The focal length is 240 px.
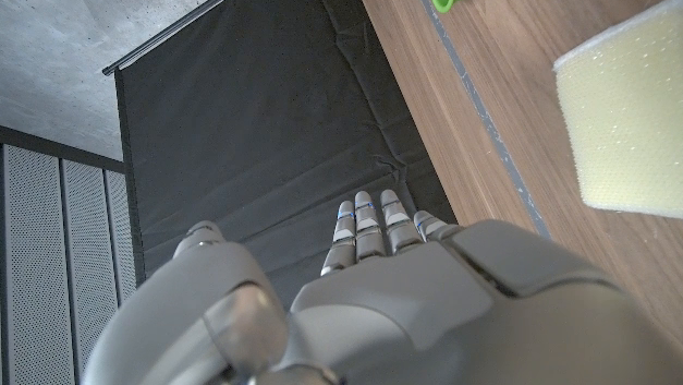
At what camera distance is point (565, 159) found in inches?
8.84

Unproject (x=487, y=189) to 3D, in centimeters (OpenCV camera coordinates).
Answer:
(22.0, -0.4, 37.3)

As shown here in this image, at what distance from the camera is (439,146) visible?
0.502 metres

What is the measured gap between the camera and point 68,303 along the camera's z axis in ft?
3.316

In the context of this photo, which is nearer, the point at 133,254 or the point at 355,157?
the point at 355,157

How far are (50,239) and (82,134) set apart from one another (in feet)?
1.630

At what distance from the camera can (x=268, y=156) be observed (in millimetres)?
679

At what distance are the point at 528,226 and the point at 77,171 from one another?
188.8 cm

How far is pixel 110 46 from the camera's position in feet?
2.973

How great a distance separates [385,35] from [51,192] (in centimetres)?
159.7

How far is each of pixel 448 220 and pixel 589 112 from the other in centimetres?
40.7

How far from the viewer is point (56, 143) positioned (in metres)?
1.198

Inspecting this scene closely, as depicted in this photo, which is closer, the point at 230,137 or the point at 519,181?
the point at 519,181

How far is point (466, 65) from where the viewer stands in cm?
32.0

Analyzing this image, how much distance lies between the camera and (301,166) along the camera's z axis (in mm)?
652

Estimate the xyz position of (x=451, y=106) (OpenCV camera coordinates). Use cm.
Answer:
(17.5, -12.6, 39.5)

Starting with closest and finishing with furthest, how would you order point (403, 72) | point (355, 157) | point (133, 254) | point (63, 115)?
point (403, 72) → point (355, 157) → point (133, 254) → point (63, 115)

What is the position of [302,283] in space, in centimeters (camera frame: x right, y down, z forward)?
(-9.7, 20.5, 59.1)

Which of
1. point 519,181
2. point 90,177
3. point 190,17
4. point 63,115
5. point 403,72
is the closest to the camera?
point 519,181

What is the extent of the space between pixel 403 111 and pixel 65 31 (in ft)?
3.864

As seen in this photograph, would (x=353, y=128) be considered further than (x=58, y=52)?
No

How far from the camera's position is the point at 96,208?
1269 mm

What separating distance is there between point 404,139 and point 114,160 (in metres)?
1.788
